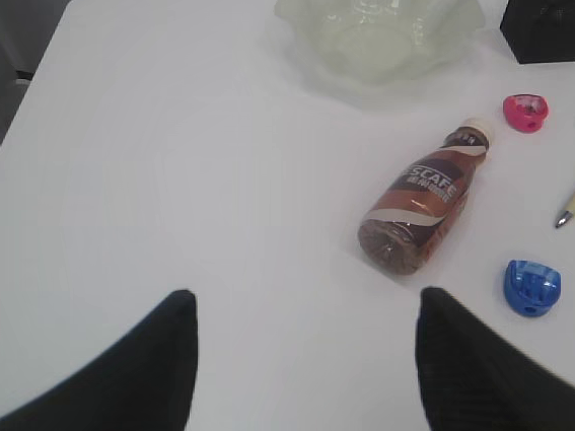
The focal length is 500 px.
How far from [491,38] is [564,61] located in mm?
83

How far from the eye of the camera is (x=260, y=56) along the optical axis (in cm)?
56.8

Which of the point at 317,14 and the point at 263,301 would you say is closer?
the point at 263,301

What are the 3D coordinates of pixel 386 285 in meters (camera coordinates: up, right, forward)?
(-0.055, 0.078, 0.395)

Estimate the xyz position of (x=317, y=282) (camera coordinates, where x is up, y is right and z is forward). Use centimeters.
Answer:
(-5.3, 2.4, 39.8)

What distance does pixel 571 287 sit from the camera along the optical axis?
389mm

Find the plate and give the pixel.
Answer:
[378,27]

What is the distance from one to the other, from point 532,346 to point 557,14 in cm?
34.1

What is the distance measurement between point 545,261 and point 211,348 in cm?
27.2

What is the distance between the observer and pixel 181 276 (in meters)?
0.405

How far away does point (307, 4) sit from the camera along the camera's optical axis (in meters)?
0.568

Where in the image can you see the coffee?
(424, 209)

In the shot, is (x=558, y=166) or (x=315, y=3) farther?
(x=315, y=3)

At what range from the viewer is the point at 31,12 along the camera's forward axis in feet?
3.989

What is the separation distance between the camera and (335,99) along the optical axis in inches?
20.55

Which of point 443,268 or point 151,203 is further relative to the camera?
point 151,203

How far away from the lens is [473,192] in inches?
17.55

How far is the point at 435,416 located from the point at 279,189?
0.356m

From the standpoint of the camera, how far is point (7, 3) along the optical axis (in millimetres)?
1183
